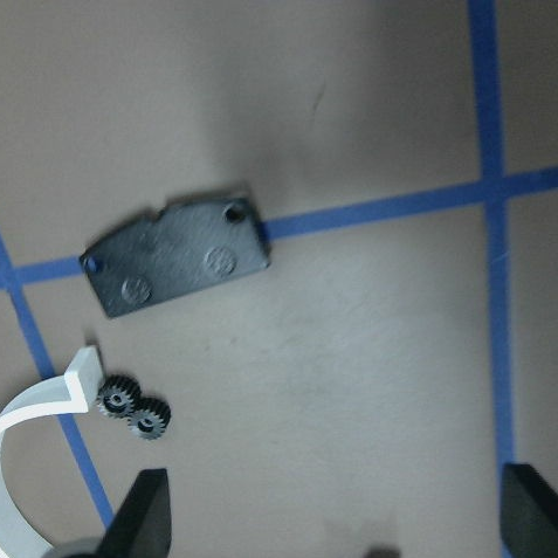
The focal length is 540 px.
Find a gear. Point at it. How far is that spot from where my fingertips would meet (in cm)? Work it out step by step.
Where the fingertips would meet: at (331, 477), depth ~ 16.0 cm
Gear: at (118, 397), depth ~ 29.7 cm
Forward = object depth - fingertip depth = 29.7 - 16.0 = 13.7 cm
Right of the fingertips ~ -10.6 cm
Down from the fingertips ~ 0.5 cm
Straight-line distance = sqrt(forward**2 + right**2 + down**2) = sqrt(13.7**2 + (-10.6)**2 + 0.5**2) = 17.3 cm
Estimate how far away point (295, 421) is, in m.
0.298
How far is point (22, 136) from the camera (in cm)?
25.0
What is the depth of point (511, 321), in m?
0.263
